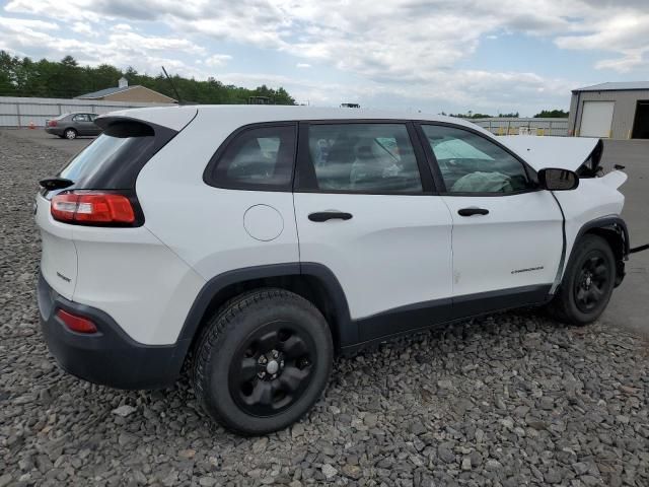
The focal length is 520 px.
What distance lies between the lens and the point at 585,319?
4164mm

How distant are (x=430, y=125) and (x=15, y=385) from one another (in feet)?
10.2

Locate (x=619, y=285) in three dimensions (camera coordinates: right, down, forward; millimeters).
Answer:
(2758, 394, 4840)

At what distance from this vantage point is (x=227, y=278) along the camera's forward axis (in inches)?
98.0

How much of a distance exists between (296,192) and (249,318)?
69 centimetres

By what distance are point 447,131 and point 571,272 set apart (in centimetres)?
154

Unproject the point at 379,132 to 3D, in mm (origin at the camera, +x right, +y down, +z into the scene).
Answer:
(338, -680, 3164)

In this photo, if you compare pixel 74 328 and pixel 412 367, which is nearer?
pixel 74 328

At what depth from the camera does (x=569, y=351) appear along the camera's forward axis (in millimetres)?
3793

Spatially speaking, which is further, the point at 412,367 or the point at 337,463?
the point at 412,367

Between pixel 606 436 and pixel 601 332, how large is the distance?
155cm

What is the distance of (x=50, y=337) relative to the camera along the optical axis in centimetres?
250

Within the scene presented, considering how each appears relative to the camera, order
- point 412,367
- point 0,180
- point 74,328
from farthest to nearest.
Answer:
point 0,180, point 412,367, point 74,328

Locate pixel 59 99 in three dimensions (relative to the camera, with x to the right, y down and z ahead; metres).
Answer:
(-20.77, -11.24, 40.50)

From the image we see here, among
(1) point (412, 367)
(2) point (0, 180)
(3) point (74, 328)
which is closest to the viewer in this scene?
(3) point (74, 328)

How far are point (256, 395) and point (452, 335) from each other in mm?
1968

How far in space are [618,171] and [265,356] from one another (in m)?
3.74

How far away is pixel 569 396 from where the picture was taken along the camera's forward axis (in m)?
3.19

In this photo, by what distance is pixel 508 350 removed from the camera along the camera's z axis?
12.5ft

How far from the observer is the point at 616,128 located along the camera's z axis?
40281 millimetres

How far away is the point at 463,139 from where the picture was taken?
138 inches

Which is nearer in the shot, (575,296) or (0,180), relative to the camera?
(575,296)

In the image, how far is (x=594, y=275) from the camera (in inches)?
165
